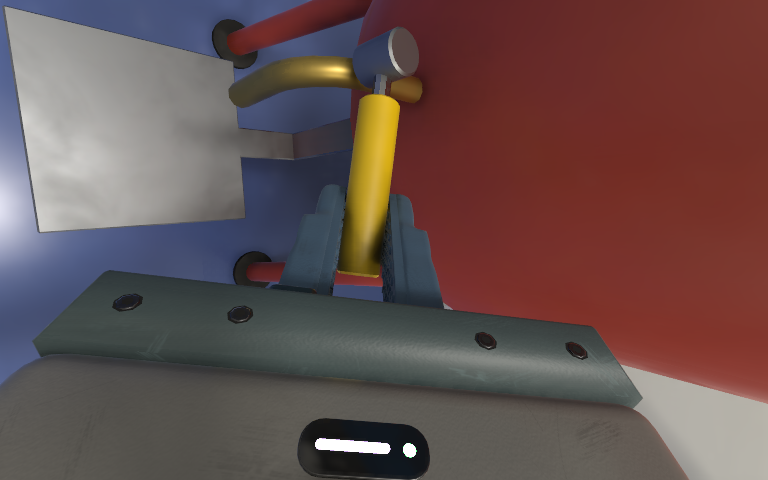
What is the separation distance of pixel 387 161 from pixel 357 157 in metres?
0.012

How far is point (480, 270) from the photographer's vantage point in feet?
0.725

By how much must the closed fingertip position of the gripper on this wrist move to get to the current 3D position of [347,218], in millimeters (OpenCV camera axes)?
(-6, 6, -21)

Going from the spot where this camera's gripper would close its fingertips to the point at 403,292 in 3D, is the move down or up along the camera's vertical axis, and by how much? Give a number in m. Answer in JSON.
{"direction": "down", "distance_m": 0.030}

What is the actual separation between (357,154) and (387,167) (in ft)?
0.044

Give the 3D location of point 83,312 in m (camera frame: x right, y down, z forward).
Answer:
(-0.054, 0.013, 0.063)

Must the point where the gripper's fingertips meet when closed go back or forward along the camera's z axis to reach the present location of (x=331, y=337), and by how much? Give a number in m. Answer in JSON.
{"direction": "back", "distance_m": 0.095}

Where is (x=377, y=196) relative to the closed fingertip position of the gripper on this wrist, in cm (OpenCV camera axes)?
(0.6, -0.3, -2.2)

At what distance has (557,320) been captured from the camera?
8.45 inches

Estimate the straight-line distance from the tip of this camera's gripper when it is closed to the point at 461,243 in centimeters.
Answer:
7.9

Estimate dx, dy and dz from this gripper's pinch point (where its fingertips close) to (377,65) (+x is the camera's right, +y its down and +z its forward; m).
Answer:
(0.006, -0.059, -0.016)

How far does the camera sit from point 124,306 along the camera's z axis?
65mm

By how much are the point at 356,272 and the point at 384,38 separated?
0.312 feet

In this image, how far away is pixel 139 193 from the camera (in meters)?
0.306

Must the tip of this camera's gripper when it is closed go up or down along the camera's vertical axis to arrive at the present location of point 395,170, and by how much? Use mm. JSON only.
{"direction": "up", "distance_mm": 30}

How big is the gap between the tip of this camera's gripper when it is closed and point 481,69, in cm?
8.9

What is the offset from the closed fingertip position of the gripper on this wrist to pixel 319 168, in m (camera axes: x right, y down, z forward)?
(-0.116, -0.124, 0.518)

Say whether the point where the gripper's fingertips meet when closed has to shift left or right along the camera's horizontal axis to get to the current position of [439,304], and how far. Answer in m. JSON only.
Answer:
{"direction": "right", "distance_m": 0.025}

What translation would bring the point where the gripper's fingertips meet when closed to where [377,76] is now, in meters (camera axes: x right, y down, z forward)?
(0.006, -0.056, -0.013)

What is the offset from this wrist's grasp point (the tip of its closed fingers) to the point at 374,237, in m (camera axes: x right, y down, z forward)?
(0.005, 0.014, -0.023)
